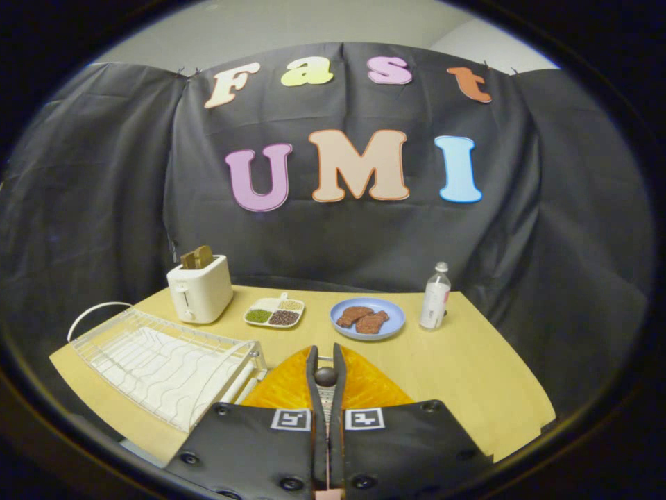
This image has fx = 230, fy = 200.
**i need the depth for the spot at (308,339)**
50.6 centimetres

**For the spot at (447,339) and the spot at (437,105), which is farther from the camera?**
The spot at (437,105)

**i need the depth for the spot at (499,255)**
75.2 centimetres

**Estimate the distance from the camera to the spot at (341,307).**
62.8 centimetres

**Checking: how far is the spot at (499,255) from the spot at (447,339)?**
54.4 centimetres

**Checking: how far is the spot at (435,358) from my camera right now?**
40.3 centimetres

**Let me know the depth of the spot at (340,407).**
7.1 centimetres

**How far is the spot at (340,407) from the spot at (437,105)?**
101.6 centimetres

